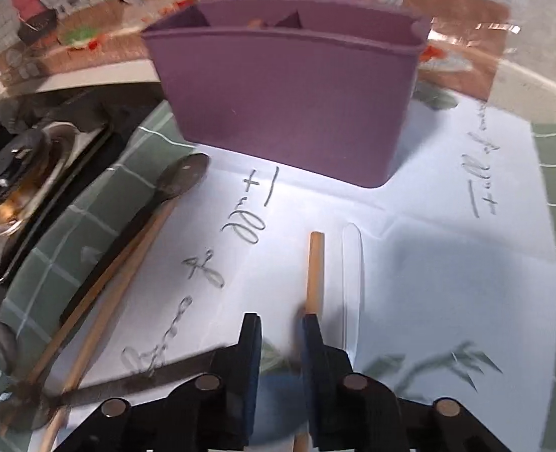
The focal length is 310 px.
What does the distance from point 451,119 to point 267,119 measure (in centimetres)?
17.8

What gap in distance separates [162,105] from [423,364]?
302mm

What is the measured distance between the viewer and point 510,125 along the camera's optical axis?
0.775 feet

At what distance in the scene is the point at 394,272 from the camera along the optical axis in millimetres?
170

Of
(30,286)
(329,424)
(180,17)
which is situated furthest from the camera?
(180,17)

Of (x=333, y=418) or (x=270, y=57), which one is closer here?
(x=333, y=418)

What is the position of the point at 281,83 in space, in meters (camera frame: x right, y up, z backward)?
(0.002, 0.083, -0.166)

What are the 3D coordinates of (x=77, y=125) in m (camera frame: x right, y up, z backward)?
(-0.210, 0.108, -0.264)

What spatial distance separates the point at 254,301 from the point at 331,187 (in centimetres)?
9.4

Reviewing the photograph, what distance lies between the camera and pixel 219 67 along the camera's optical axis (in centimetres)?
17.4

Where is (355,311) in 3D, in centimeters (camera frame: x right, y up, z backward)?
(4.2, -4.6, -16.0)

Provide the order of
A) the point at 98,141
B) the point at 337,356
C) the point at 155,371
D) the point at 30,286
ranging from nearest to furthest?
the point at 337,356 → the point at 155,371 → the point at 30,286 → the point at 98,141

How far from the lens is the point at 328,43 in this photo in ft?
0.435

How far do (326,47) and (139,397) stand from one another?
0.210m

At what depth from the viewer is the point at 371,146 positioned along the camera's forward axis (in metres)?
0.178

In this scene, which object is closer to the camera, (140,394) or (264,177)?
(140,394)

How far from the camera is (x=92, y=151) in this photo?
26.3cm

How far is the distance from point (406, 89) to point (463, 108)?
169 mm

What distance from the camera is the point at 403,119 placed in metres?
0.160

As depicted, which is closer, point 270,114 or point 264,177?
point 270,114

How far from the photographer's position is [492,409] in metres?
0.116

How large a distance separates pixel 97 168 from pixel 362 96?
236 millimetres

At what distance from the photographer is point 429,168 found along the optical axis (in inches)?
8.35
